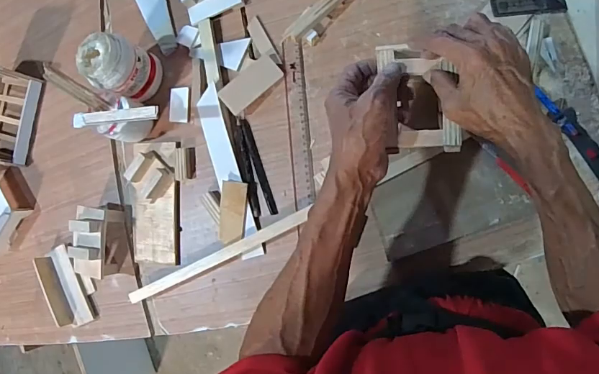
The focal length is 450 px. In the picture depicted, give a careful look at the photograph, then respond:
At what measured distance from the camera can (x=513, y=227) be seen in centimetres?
52.1

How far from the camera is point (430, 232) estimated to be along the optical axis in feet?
1.764

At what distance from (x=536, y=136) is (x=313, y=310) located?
250 millimetres

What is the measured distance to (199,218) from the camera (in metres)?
0.628

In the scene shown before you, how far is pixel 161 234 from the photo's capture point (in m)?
0.633

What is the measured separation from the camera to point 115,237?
661mm

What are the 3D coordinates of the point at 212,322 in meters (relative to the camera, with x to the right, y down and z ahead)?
(-0.130, 0.201, 0.629)

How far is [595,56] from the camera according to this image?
1.615 feet

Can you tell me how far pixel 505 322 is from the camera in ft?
1.267

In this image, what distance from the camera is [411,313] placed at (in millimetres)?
424

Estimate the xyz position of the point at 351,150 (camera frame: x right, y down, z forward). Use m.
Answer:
(0.046, -0.032, 0.388)

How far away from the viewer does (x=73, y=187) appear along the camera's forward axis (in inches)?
26.97

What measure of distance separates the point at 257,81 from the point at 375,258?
0.289 metres

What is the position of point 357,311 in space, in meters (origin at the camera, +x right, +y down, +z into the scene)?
(0.062, 0.136, 0.469)
